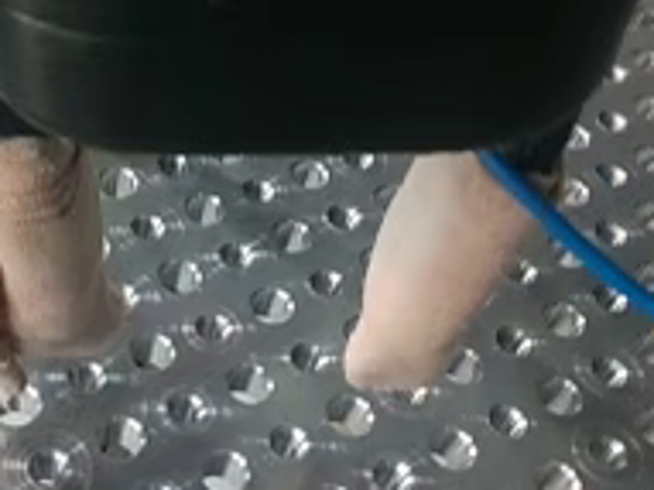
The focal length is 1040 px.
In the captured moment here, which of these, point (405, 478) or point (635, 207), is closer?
point (405, 478)

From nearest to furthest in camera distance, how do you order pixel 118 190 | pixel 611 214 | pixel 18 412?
pixel 18 412 → pixel 118 190 → pixel 611 214

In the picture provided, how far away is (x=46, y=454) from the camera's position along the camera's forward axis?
0.18m

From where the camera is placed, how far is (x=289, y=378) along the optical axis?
0.20 meters

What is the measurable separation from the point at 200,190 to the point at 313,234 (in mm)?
27

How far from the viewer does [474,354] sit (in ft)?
0.72

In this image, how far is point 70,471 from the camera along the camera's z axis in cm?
18.1

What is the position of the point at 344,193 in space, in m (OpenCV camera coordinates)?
(0.004, -0.012, 0.241)

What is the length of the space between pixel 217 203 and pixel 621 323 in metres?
0.09

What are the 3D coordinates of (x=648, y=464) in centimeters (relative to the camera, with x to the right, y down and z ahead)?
(6.2, 4.3, 21.3)

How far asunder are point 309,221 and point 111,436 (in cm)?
7.0

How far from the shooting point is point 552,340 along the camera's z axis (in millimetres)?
228

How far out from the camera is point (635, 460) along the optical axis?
213 mm

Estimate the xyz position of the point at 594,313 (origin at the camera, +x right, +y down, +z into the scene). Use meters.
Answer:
(0.057, 0.015, 0.235)

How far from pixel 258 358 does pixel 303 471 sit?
25 mm

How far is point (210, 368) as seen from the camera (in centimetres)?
20.2

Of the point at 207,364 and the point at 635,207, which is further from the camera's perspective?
the point at 635,207

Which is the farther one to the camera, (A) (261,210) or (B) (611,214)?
(B) (611,214)

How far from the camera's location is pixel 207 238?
0.22m

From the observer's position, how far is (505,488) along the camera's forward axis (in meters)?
0.20

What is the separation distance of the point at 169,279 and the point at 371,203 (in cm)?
5.3

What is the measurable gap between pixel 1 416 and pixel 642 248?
0.493 ft

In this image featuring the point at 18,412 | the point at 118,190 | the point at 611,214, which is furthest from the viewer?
the point at 611,214
